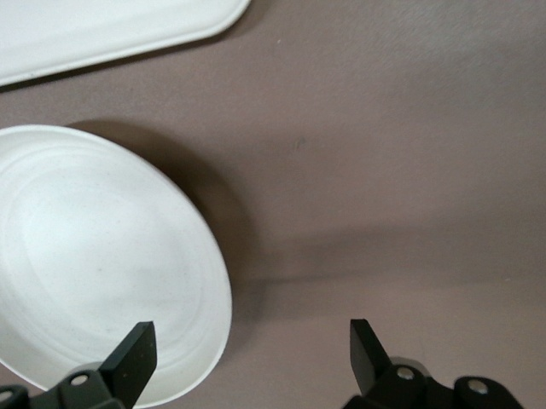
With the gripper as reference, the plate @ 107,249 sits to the left.
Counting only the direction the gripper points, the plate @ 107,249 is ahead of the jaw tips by 0.06 metres.
